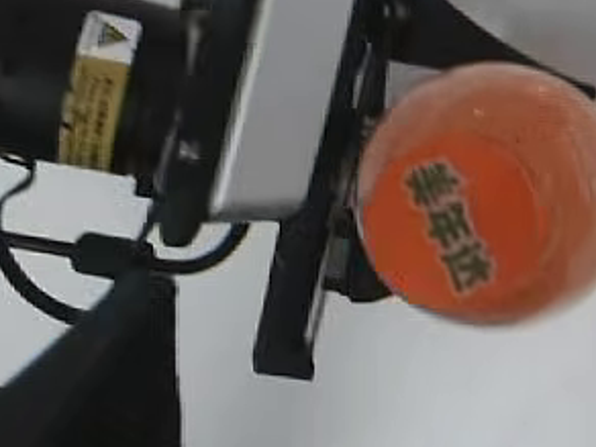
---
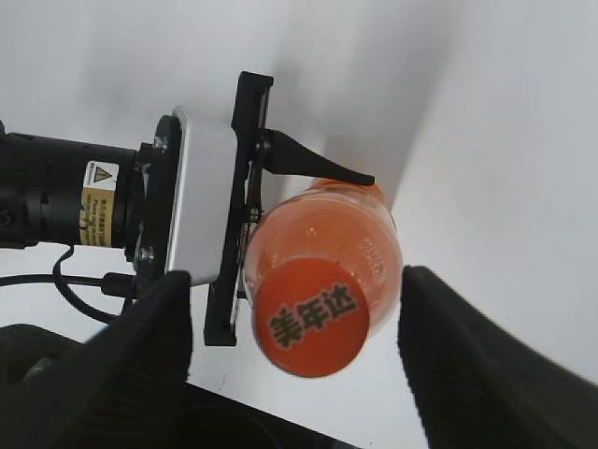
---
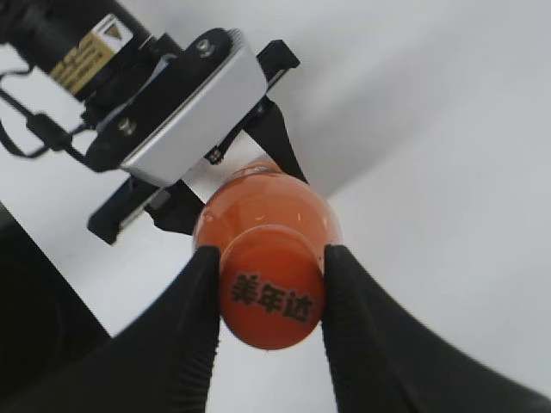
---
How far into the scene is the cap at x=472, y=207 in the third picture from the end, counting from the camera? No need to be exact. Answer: Its depth is about 6 in.
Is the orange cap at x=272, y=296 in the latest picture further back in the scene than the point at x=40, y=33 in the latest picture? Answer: nope
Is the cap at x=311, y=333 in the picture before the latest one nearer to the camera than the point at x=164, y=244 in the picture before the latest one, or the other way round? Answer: The cap at x=311, y=333 in the picture before the latest one sits closer.
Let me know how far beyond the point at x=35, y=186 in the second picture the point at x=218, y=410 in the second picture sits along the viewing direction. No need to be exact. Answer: Close to 9 in.
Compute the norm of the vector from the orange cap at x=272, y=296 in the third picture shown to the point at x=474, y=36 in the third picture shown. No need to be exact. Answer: Just about 12 in.
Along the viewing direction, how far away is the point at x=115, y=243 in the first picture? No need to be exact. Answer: It's roughly 14 in from the lens.
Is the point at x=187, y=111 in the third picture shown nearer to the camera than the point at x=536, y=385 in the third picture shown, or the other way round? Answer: The closer one is the point at x=187, y=111 in the third picture shown.
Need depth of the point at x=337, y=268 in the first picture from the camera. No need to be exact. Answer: Somewhere near 13 in.
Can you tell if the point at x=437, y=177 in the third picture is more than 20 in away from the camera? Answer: nope
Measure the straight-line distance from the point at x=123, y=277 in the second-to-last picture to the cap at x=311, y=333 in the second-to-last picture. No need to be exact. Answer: About 9 in apart.
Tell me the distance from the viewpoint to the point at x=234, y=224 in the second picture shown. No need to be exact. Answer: Somewhere near 10 in.
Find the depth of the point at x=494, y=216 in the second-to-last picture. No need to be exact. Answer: I'd estimate 13 in.
